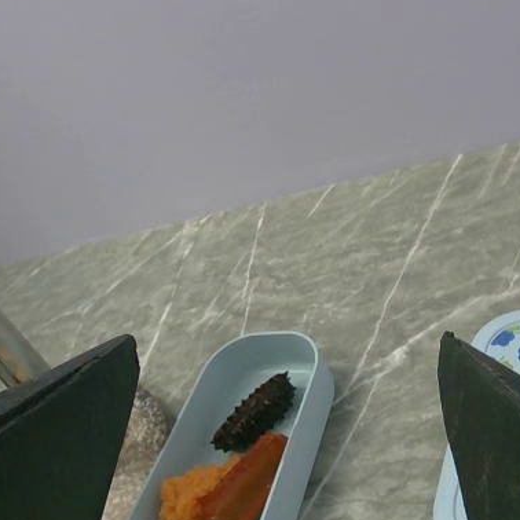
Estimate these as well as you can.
> How far does the TCP still need to travel forward to reach the level of the food at (233, 506), in cm?
Approximately 3 cm.
> How far does the hand need to go straight ahead to be even with the dark spiky chunk, in cm?
10 cm ahead.
> does the gripper need to shift right to line up with the food at (233, 506)
no
